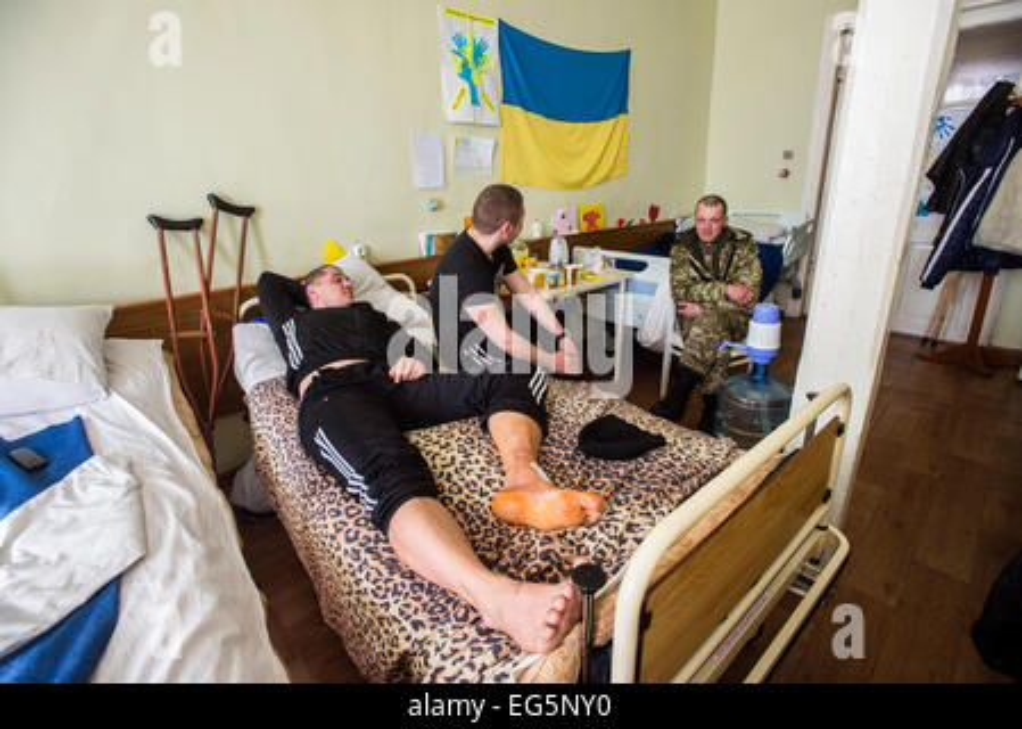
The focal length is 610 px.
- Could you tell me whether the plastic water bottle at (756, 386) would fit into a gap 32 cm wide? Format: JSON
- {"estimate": true}
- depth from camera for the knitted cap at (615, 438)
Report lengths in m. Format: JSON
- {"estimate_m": 1.714}
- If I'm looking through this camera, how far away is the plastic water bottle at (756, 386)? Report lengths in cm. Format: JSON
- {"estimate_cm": 216.8}
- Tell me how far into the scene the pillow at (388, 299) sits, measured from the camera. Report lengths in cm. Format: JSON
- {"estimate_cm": 249.5}
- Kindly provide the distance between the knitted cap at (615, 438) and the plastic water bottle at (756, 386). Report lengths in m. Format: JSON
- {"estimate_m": 0.748}
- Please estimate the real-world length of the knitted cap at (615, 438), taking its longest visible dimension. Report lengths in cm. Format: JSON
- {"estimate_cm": 24.3}
